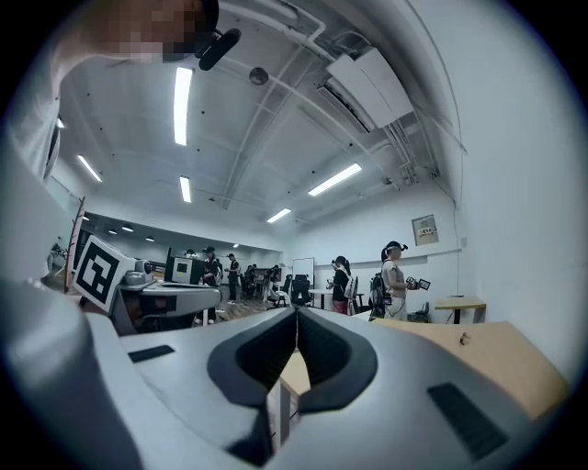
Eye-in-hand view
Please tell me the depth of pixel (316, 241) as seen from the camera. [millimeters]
approximately 4746 millimeters

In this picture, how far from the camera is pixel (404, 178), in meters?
approximately 2.418 meters

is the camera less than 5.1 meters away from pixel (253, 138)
yep

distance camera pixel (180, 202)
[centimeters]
approximately 412.8 centimeters

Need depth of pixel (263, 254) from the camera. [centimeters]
approximately 590.6 centimeters

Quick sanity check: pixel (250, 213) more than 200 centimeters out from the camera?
yep

